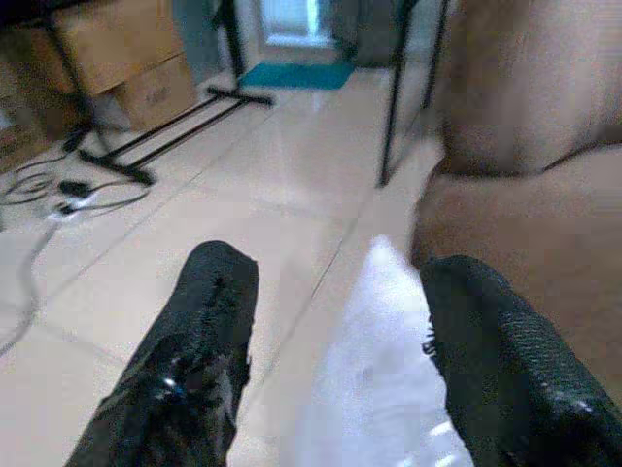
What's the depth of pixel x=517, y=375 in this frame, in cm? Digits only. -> 6.1
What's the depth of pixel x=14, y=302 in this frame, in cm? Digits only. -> 90.8
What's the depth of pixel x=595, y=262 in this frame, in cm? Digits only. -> 35.8
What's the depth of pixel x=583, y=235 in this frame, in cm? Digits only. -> 38.6
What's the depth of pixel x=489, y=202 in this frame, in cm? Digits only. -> 45.9
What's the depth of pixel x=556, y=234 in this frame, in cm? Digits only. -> 39.5
